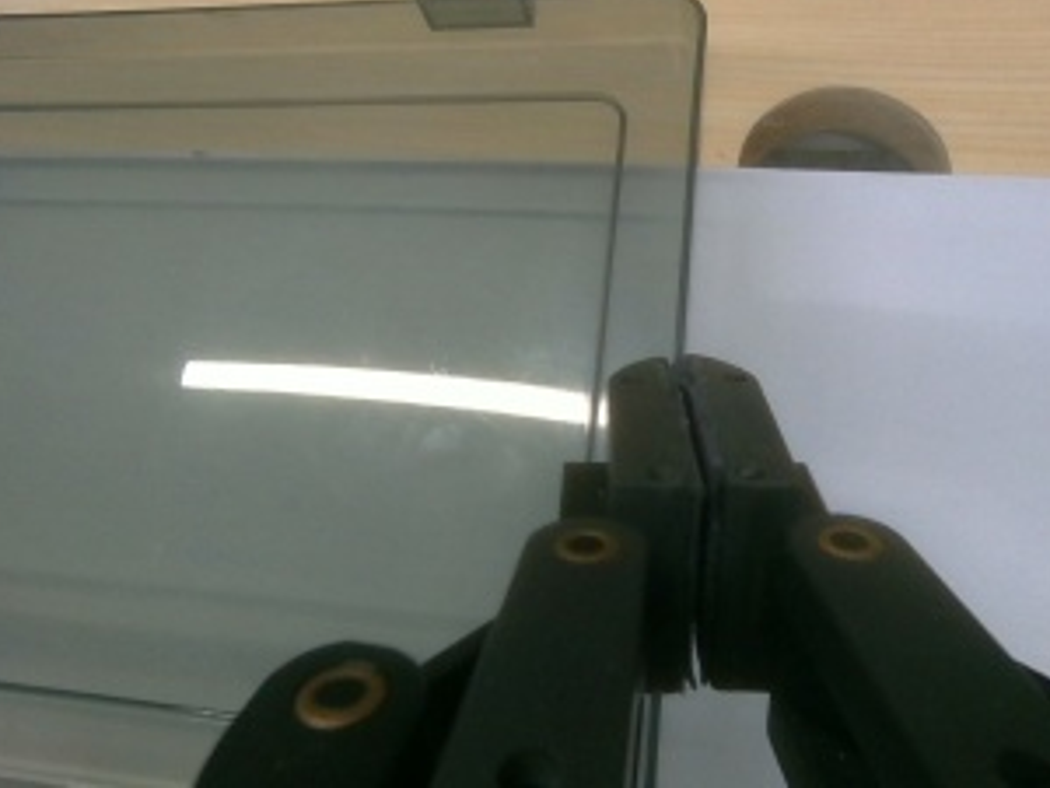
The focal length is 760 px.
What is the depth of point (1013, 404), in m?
0.138
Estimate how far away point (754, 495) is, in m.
0.076
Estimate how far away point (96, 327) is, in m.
0.177
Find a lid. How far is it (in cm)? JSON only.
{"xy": [271, 351], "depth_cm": 16.7}
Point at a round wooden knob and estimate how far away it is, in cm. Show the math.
Pixel: (838, 127)
Endpoints: (755, 127), (936, 132)
Size in the image = sqrt((936 - 755)^2 + (132 - 127)^2) = 181 px
Physical size ≈ 4.4 cm
Distance from the camera = focal length * physical size / size in the image = 760 * 4.4 / 181 = 18.5 cm
